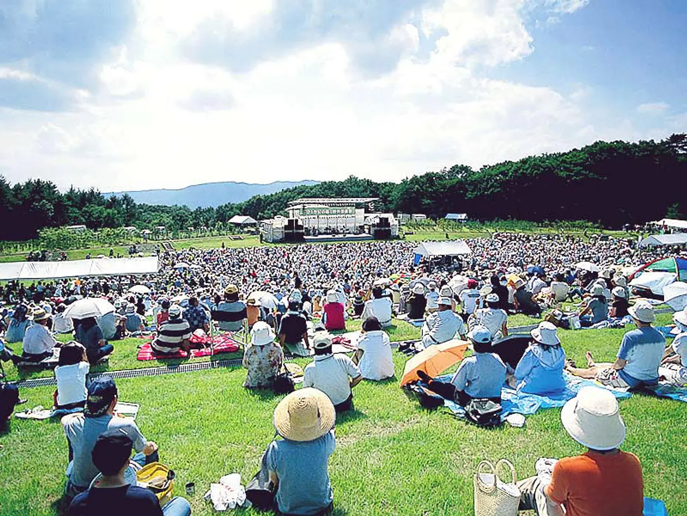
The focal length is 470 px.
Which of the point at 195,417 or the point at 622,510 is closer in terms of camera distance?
the point at 622,510

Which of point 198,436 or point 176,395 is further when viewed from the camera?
point 176,395

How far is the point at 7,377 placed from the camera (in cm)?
731

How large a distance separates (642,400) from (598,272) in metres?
11.9

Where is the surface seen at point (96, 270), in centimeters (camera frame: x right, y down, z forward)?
(-870, 43, 1653)

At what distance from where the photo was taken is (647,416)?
4.96m

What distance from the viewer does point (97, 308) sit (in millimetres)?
7648

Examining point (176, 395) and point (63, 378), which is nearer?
point (63, 378)

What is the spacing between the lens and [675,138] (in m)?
67.7

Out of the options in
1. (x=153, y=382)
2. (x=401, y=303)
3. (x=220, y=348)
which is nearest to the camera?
(x=153, y=382)

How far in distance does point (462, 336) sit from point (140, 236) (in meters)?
58.1

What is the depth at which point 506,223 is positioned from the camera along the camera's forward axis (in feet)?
207

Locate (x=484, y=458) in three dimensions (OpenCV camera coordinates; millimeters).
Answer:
(1267, 1796, 4199)

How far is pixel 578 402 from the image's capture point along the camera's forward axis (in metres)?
2.89

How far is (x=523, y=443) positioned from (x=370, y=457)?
58.2 inches

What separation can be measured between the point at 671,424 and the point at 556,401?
110 cm

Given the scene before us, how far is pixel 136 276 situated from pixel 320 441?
27272 millimetres

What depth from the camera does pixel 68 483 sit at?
3605mm

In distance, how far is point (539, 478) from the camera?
3.26 meters

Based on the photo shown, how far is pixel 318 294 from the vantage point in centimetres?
1566

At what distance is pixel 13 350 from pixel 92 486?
26.4 ft

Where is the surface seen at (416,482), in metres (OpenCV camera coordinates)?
(0.59, 1.82, 3.81)

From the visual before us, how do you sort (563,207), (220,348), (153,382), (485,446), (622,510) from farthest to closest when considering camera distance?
1. (563,207)
2. (220,348)
3. (153,382)
4. (485,446)
5. (622,510)
